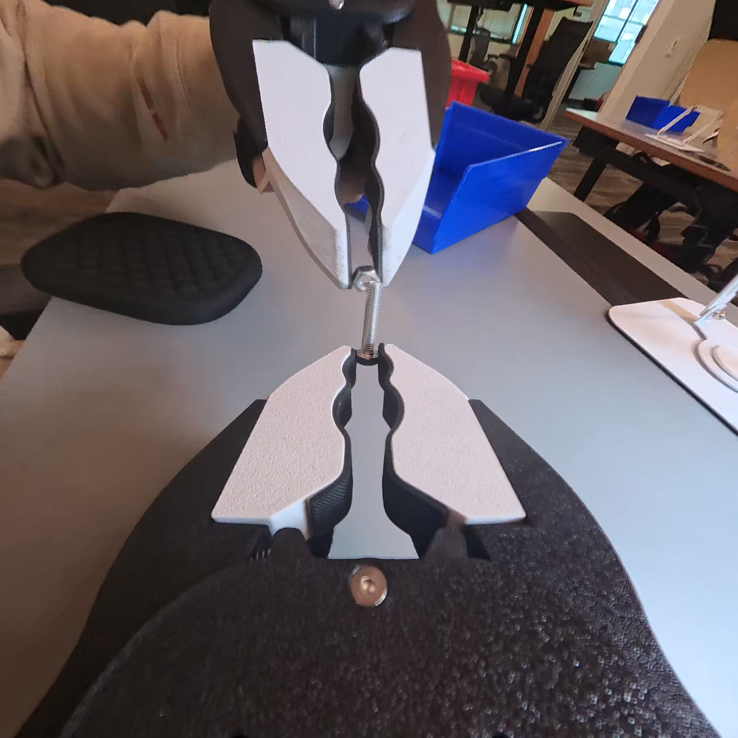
Input: Is pixel [472, 167] nearer the camera than pixel [586, 524] is? Yes or no?
Output: No
Input: depth from camera for pixel [614, 538]
Output: 0.190 m
Input: Find the distance between pixel [257, 168] and pixel [329, 480].
Output: 0.135 m
Input: If I'm looking through this camera, how far away is pixel [257, 168]?
Output: 0.134 m
Input: What is the depth value of pixel [329, 480]?
Output: 0.071 m
